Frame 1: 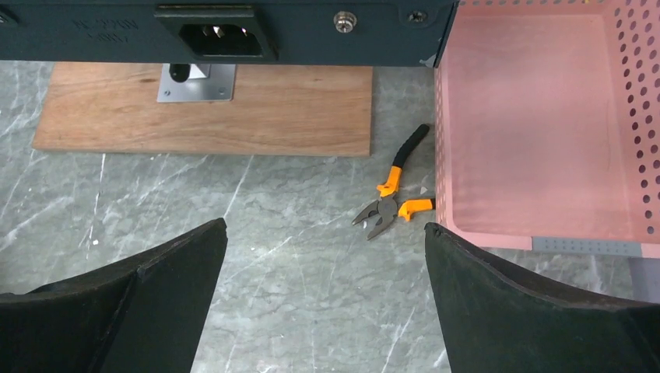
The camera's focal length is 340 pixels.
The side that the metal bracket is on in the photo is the left.
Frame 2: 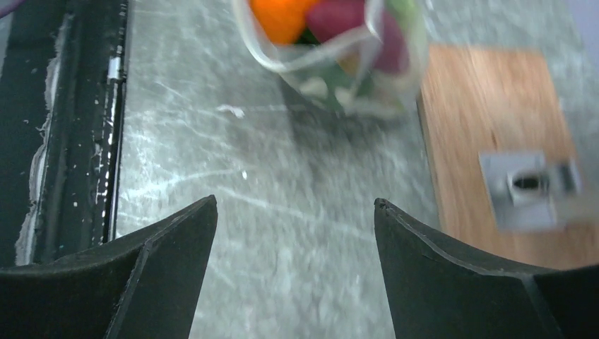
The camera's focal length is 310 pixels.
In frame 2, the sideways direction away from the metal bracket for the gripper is left.
